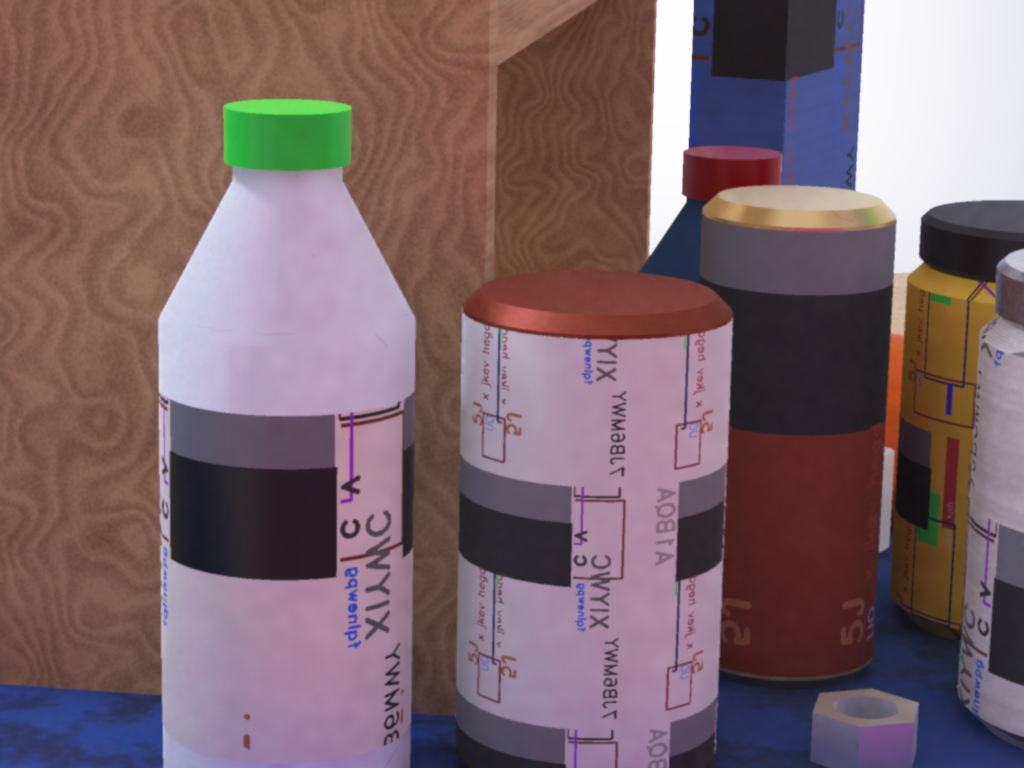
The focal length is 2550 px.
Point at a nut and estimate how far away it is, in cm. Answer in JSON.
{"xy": [864, 730], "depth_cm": 64.1}
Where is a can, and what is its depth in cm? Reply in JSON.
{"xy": [591, 520], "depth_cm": 60.2}
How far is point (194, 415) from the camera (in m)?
0.593
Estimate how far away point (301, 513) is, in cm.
59.1
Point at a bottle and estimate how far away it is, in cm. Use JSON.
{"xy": [286, 466], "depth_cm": 58.9}
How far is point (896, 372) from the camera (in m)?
0.849
